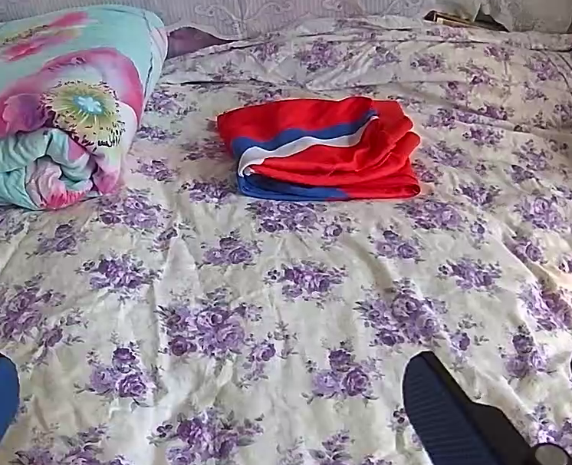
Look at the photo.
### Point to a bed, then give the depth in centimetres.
x=214, y=307, 37.3 centimetres

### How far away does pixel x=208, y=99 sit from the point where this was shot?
68.0 centimetres.

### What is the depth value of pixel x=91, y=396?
27.7 centimetres.

